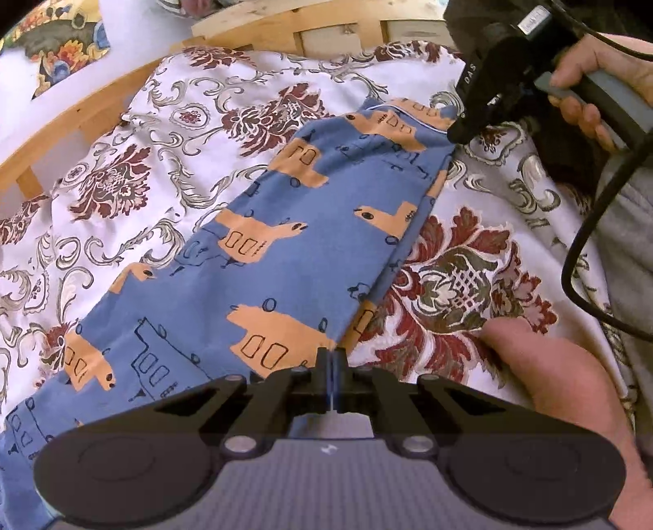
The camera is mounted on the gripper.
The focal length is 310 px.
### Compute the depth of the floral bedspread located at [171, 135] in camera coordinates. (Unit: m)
0.381

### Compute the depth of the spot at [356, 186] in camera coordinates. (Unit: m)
0.252

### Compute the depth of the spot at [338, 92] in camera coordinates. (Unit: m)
0.343

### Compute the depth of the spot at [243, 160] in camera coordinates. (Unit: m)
0.336

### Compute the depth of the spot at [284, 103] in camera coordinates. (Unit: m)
0.368

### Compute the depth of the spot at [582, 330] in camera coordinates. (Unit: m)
0.144

